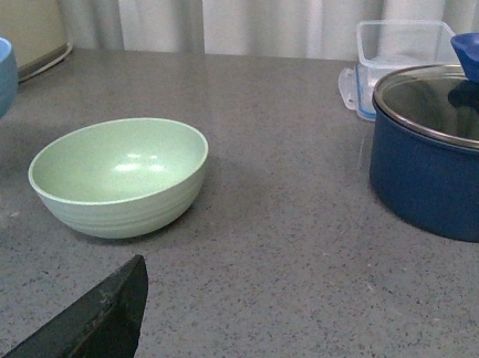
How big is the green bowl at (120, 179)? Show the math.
Real size ≈ 12.4 cm
Edges: (29, 178), (202, 178)
Size in pixels = 202 − 29 = 173 px
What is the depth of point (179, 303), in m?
0.29
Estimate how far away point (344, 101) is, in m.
0.60
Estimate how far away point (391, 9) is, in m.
0.70
